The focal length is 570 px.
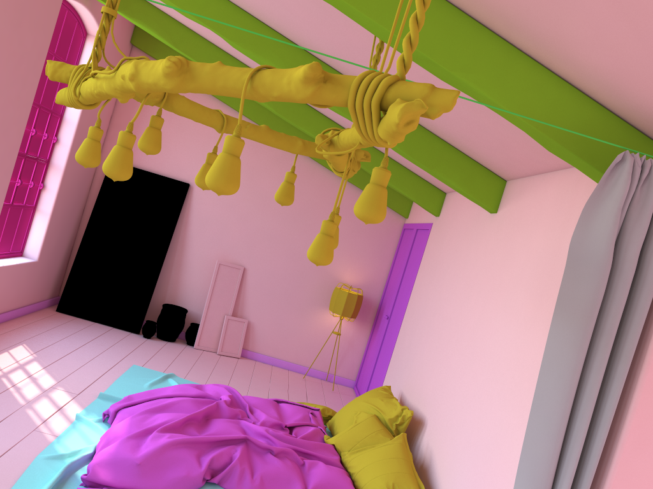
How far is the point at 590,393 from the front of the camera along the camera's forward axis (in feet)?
8.02

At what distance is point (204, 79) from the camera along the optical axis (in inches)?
66.9

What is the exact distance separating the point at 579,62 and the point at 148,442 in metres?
3.46

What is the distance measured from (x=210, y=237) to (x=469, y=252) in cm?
431

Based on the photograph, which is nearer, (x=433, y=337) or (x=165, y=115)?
(x=433, y=337)

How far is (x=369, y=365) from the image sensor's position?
790cm

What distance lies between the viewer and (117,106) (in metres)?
8.05

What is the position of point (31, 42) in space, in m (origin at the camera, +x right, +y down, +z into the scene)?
(-2.83, -2.00, 5.42)

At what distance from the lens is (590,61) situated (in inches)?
94.4

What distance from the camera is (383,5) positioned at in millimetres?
2582

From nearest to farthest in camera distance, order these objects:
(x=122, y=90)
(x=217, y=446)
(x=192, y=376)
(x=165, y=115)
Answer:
(x=122, y=90) < (x=217, y=446) < (x=192, y=376) < (x=165, y=115)

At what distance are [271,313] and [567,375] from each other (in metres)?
6.15

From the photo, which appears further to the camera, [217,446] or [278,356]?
[278,356]

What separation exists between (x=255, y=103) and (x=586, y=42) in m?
6.23

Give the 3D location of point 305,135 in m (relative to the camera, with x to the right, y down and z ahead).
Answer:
(-0.30, -1.66, 8.10)

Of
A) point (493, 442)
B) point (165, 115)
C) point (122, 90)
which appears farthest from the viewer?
point (165, 115)

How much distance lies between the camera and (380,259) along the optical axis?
8.39 meters

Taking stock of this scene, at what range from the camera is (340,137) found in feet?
6.63

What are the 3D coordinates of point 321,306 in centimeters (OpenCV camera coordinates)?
(-8, 82, 837)

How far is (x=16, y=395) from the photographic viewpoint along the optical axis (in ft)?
15.7

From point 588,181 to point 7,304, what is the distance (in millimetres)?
6280

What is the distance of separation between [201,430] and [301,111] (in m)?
3.66

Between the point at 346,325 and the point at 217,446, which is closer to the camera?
the point at 217,446
